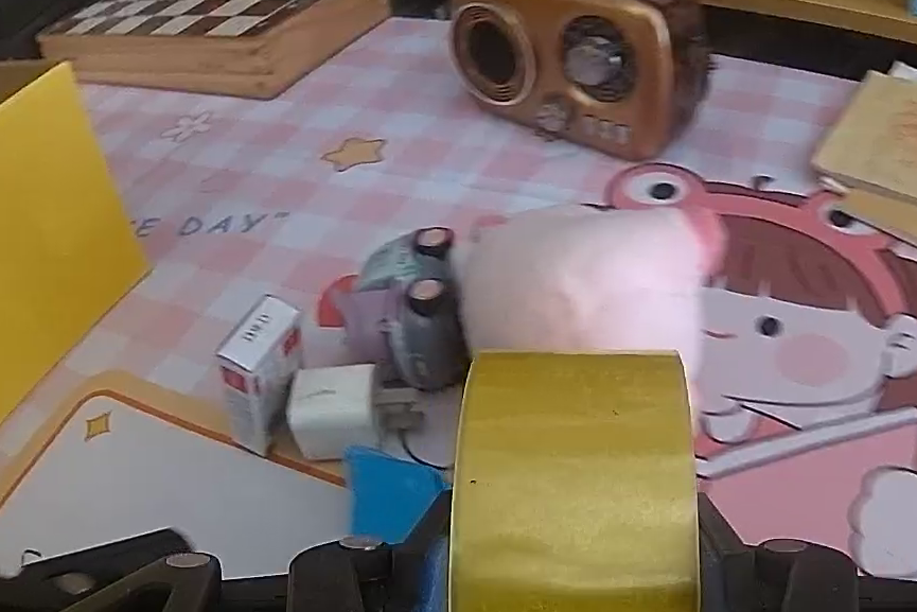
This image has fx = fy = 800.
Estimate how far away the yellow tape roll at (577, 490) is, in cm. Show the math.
Real size ≈ 3.7 cm
Edge pixels: (452, 540), (697, 540)
Size in the image = 697 - 452 = 245 px
Distance = focal length * real size / size in the image = 800 * 3.7 / 245 = 12.1 cm
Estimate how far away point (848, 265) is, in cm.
33.7
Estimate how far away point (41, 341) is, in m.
0.302
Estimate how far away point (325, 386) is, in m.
0.262
